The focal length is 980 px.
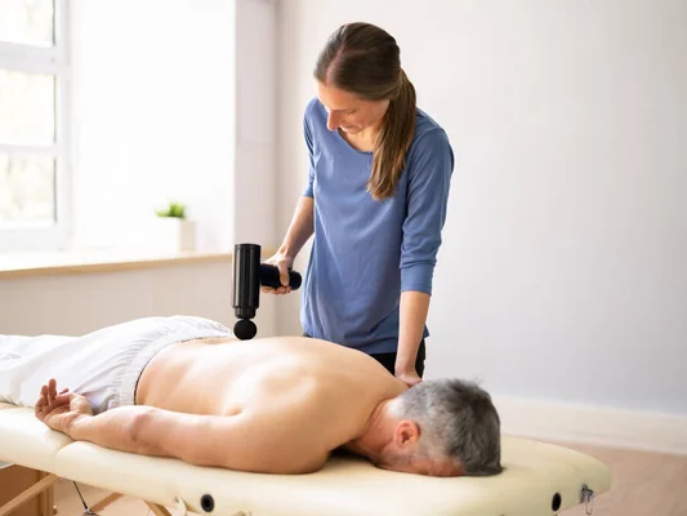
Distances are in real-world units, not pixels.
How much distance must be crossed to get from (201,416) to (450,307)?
252 centimetres

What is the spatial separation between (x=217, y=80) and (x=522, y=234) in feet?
4.67

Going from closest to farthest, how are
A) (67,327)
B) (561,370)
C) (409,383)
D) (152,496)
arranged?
(152,496) < (409,383) < (67,327) < (561,370)

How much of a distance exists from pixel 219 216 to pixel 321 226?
200cm

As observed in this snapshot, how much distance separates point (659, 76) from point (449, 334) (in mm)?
1325

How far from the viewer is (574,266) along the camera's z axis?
12.8 feet

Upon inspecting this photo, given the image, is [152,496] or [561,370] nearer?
[152,496]

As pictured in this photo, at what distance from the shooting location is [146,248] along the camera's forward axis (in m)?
4.18

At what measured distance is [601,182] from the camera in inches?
151

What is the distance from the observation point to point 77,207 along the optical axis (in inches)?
169

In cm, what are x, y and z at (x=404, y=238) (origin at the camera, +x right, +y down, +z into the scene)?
(13, -4, 205)

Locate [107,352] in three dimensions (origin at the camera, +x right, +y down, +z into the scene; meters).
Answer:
(-0.51, 0.20, 2.12)

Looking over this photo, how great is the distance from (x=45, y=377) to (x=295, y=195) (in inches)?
93.1

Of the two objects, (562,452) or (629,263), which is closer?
(562,452)

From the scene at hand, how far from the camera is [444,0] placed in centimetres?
407

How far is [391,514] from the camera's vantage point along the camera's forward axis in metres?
1.42

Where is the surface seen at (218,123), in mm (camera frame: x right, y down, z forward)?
(-528, -569, 4137)

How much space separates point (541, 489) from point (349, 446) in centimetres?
36

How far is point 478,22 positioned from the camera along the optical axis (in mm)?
4013

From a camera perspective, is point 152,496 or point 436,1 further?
point 436,1

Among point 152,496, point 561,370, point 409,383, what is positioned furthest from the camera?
point 561,370

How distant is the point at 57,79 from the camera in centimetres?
420

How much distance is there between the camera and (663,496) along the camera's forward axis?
320 centimetres
